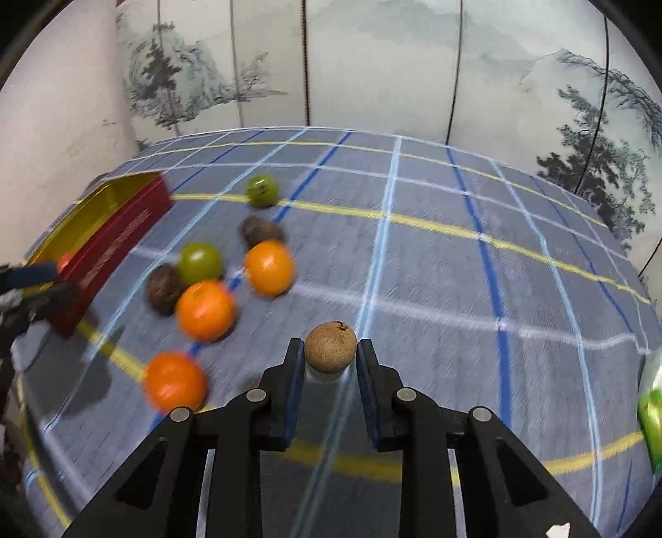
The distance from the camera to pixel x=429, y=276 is 0.197m.
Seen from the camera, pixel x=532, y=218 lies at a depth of 0.270m.
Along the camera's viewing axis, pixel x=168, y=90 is 0.933m out.
